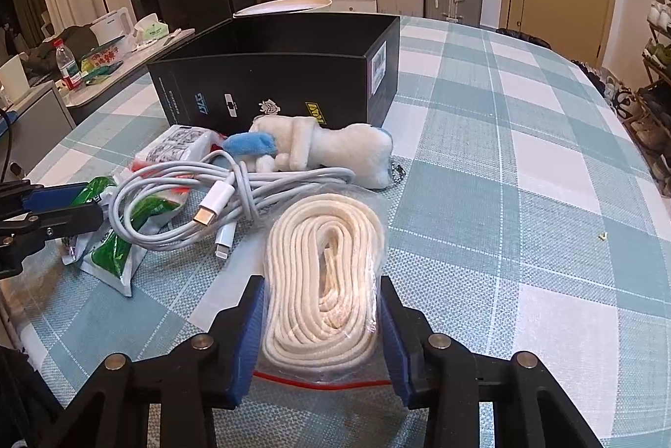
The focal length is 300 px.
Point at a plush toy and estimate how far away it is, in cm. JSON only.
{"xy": [361, 148], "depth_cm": 16.2}
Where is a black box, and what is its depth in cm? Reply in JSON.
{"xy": [331, 67], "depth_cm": 15.1}
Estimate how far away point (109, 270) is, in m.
0.142
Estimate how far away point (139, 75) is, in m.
0.814
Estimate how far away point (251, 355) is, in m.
0.083
